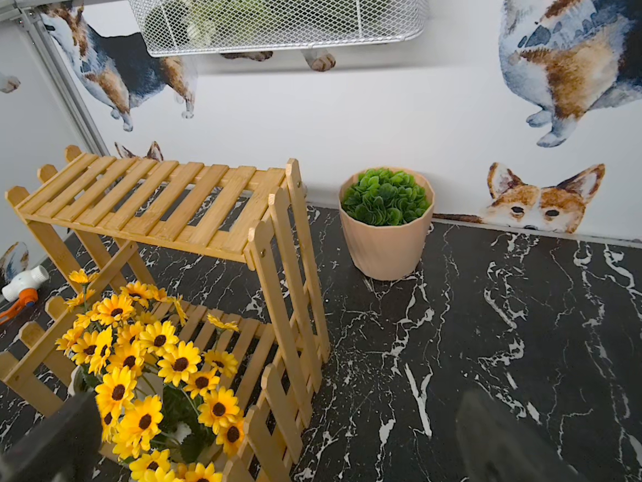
Lateral offset direction of the beige succulent pot at <385, 248> relative to the TCP: left or right?
1. left
2. right
Answer: 2.
How much does the wrist need to advance for the fingertips to be even with the beige succulent pot at <385, 248>?
1. 21.1 inches
2. 14.7 inches
Answer: 2.
